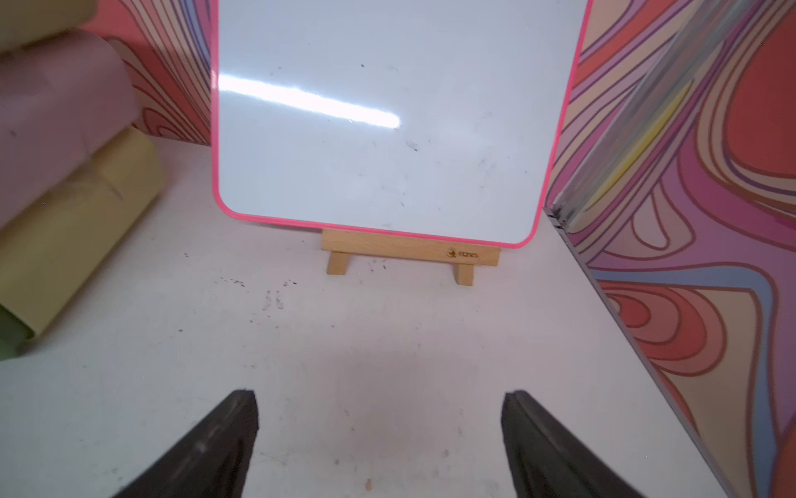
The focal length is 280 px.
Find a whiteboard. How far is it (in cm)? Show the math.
Pixel: (387, 121)
Edge pixels: (212, 123), (559, 123)
Size in pixels = 559 - 212 = 347 px
Physical size ≈ 34.9 cm
Depth = focal length × physical size / size in pixels = 280 × 34.9 / 347 = 28.2 cm
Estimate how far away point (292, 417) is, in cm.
20.9
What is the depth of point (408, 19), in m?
0.254
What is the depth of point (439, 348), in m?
0.272
